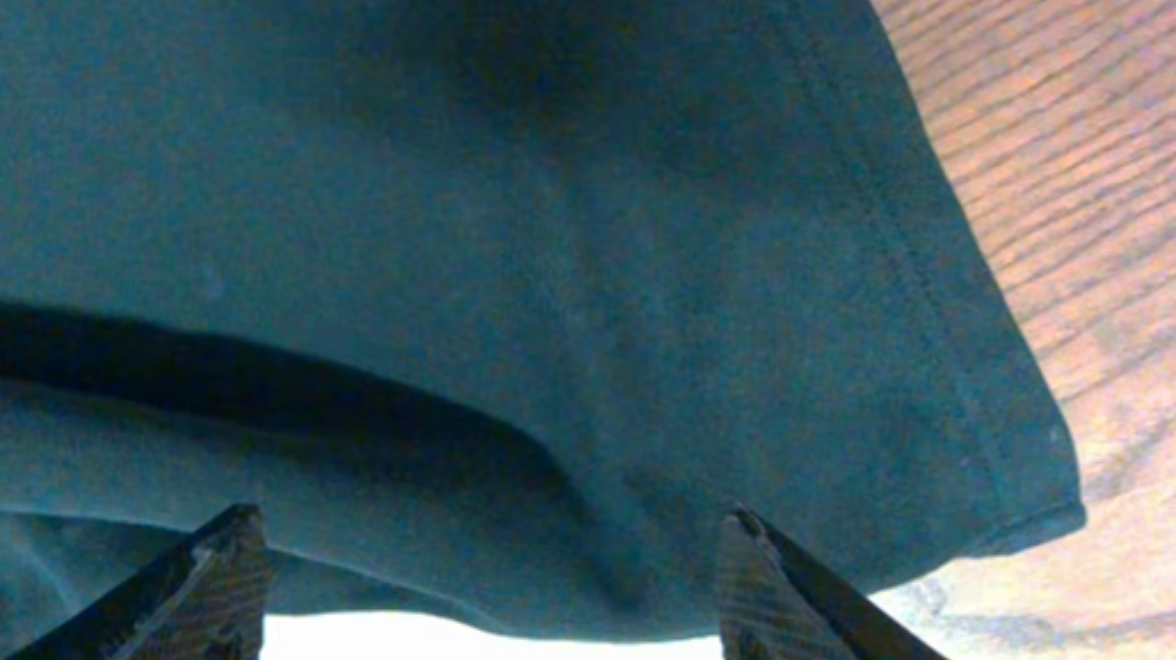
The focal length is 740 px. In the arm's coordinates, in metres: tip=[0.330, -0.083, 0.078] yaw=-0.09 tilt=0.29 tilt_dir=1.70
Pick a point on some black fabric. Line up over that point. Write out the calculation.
Black fabric: pixel (387, 211)
Spot straight below the gripper: (518, 381)
Offset right in the image: about -0.033 m
Offset up in the image: about 0.042 m
Image right, in the arm's axes = (cos(yaw), sin(yaw)) = (cos(-0.09), sin(-0.09)) = (0.996, -0.090)
Image up, in the arm's axes = (-sin(yaw), cos(yaw)) = (0.090, 0.996)
Move = offset right * image right + offset up * image up = -0.033 * (0.996, -0.090) + 0.042 * (0.090, 0.996) = (-0.029, 0.045) m
New position = tip + move = (0.330, -0.083) + (-0.029, 0.045) = (0.301, -0.038) m
Distance to move = sqrt((-0.029)^2 + 0.045^2) = 0.054 m
Lined up to begin with (within 0.02 m)? 0.054 >= 0.02, so no
